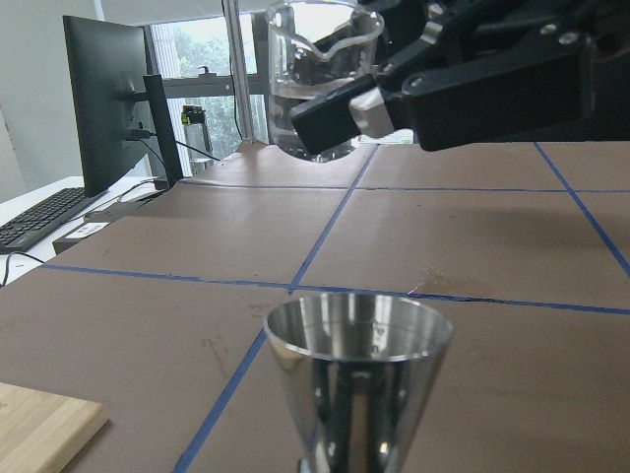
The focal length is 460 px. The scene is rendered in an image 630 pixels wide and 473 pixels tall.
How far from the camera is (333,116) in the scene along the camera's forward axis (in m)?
0.181

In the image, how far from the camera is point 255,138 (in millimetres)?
1335

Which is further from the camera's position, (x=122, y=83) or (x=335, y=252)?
(x=122, y=83)

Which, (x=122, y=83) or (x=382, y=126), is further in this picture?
(x=122, y=83)

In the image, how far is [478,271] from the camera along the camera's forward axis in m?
0.580

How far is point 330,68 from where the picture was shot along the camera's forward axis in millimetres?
183

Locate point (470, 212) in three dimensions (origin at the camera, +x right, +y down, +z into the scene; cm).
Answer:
(25.8, -4.5, 76.5)

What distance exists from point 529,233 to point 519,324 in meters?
0.248

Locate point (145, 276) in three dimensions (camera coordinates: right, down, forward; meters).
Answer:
(-0.235, 0.051, 0.633)

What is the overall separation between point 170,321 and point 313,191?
0.479m

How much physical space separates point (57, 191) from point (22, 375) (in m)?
1.134

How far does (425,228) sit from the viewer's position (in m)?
0.717

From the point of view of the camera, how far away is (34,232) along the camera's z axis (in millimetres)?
1062

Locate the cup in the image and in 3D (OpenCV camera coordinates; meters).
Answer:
(310, 79), at (-0.002, -0.064, 0.184)

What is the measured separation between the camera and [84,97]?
32.21 inches

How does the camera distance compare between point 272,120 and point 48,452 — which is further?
point 48,452

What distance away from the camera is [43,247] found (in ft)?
3.329

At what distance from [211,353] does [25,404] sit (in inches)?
6.38
